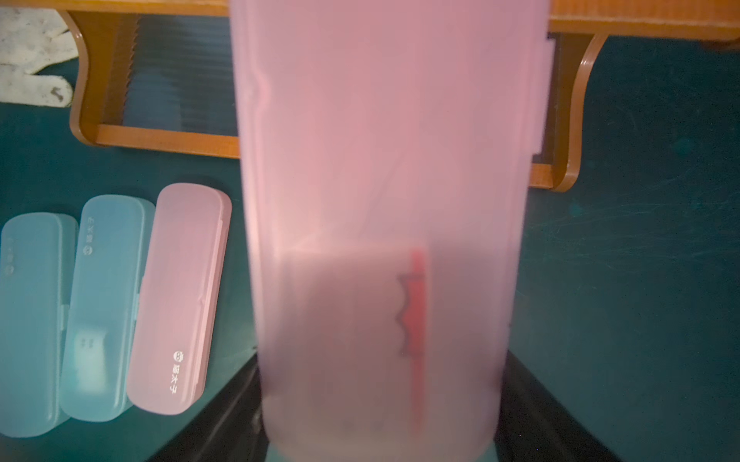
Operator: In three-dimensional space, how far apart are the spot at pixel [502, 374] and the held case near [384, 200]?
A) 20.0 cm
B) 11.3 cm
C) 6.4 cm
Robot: C) 6.4 cm
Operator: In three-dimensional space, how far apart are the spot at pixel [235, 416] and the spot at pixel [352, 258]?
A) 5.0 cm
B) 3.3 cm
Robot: A) 5.0 cm
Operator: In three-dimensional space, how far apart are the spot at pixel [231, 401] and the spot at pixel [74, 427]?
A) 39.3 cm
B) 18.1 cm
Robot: A) 39.3 cm
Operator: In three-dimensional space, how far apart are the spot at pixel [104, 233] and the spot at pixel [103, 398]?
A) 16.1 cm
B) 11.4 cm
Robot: A) 16.1 cm
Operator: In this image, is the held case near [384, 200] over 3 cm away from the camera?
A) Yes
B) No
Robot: A) Yes
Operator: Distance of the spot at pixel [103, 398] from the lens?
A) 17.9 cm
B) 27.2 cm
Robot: B) 27.2 cm
